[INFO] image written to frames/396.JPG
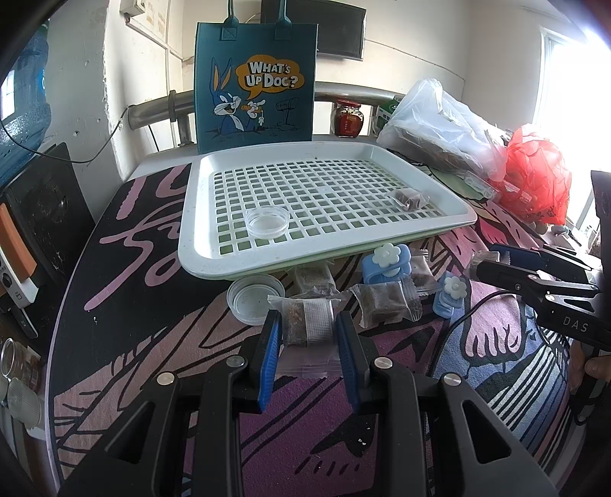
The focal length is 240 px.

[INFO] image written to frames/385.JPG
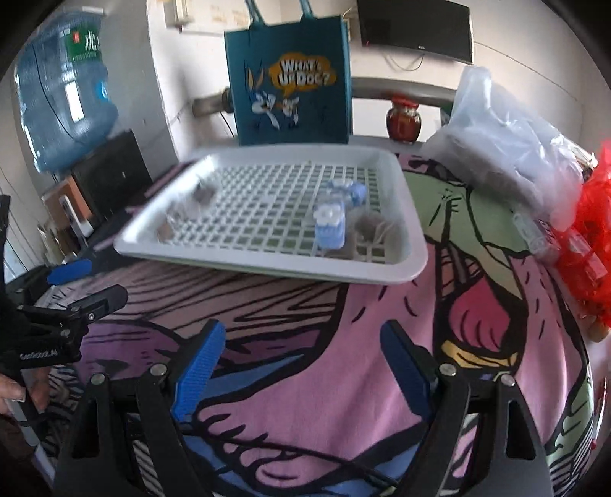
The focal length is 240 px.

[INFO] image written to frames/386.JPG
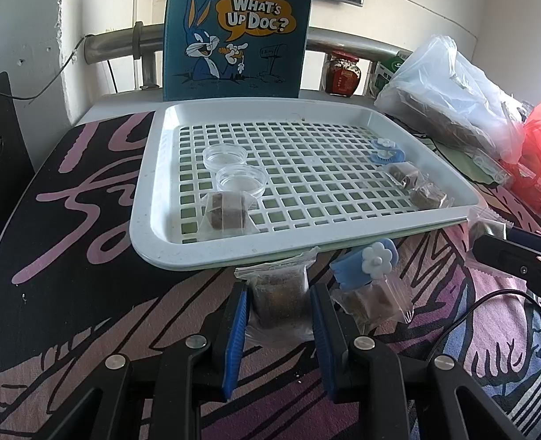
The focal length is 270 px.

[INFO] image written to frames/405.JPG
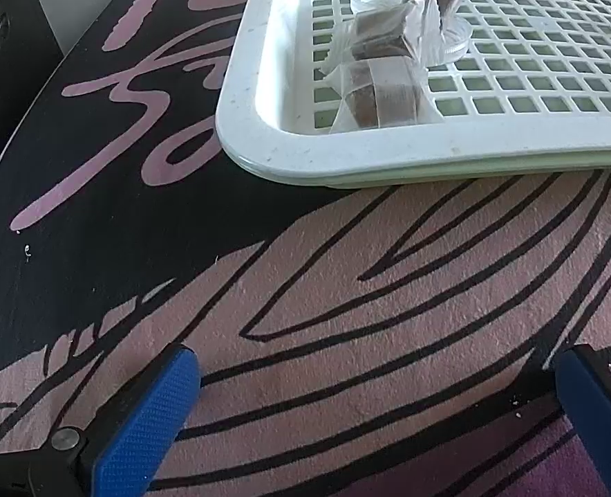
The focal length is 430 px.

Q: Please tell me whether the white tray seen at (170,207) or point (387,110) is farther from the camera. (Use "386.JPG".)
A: It would be point (387,110).
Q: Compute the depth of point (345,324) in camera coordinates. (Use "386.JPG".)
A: About 8.9 cm.
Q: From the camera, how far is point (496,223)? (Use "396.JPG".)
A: About 28.5 cm from the camera.
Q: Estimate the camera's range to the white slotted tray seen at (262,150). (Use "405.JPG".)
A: Roughly 11.4 cm from the viewpoint.
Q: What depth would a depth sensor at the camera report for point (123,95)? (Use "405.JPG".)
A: The depth is 20.6 cm.
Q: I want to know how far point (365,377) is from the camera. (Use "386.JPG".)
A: Roughly 6.5 cm.
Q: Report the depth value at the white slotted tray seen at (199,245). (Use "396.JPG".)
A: Its depth is about 16.3 cm.
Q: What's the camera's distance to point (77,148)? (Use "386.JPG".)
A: About 27.1 cm.
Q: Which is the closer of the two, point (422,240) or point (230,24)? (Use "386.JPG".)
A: Looks like point (422,240).
